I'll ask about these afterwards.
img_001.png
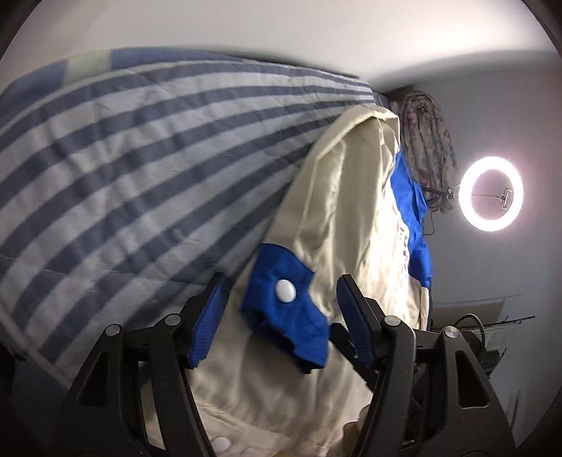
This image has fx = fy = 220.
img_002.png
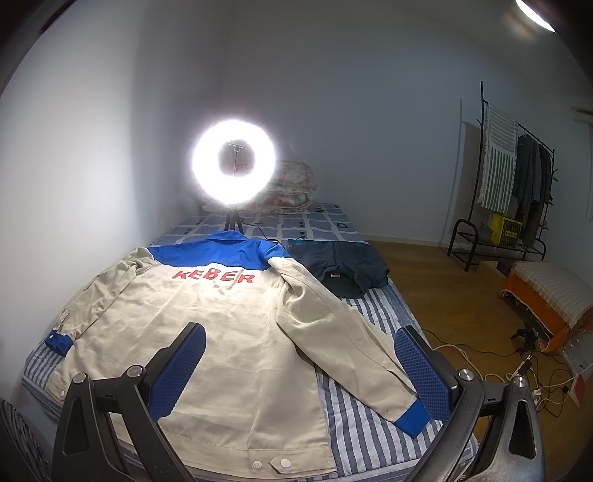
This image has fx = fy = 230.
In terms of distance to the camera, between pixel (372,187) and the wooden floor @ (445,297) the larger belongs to pixel (372,187).
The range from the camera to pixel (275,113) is 1598 mm.
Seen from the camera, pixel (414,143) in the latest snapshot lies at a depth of 1705 mm.
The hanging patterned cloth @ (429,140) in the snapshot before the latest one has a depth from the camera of 959 mm.
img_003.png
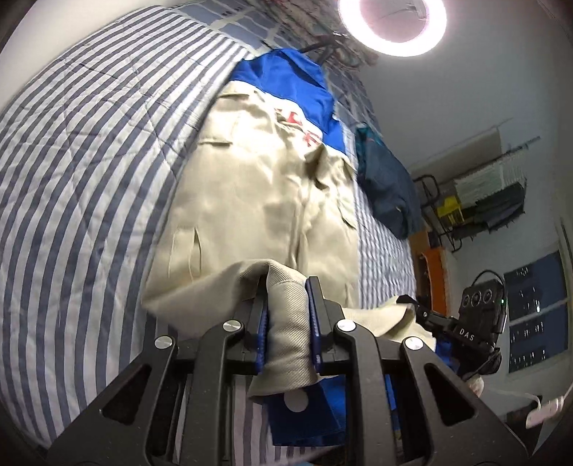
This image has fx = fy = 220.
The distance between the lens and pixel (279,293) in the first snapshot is 135 mm.
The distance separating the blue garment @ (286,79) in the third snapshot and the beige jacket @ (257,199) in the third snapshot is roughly 333 mm.
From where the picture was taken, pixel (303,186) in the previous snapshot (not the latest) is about 1355 mm away.
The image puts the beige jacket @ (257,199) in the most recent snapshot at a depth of 238 mm.
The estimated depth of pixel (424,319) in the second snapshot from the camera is 1133 mm.
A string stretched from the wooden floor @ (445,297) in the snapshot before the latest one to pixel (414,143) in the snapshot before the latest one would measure 1367 mm.
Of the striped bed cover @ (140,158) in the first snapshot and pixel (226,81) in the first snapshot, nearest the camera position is the striped bed cover @ (140,158) in the first snapshot.
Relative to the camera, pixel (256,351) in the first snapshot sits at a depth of 130 mm.
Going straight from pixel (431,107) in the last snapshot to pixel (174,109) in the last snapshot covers 2150 mm.
